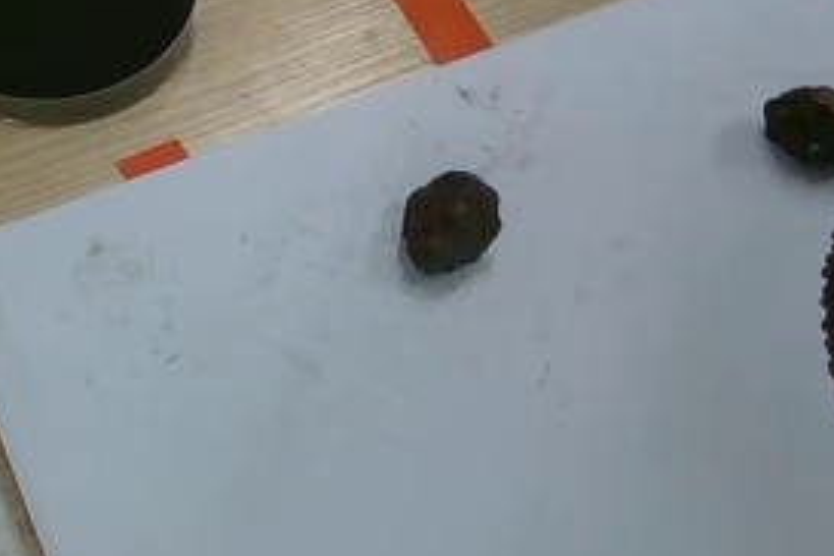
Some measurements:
For my lab report, what is the width of the small brown mineral at (453, 218) (inches)?
=> about 1.0 inches
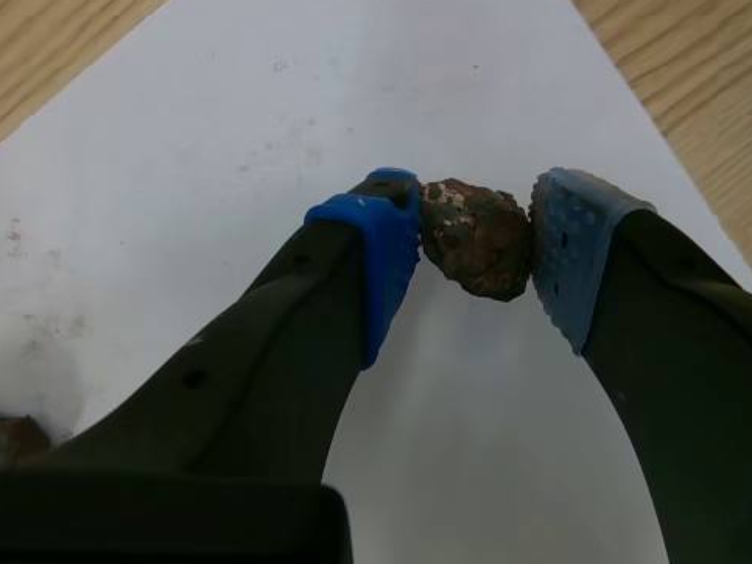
For my lab report, what is the width of the rough brown mineral at (475, 228) (inches)?
=> about 1.0 inches
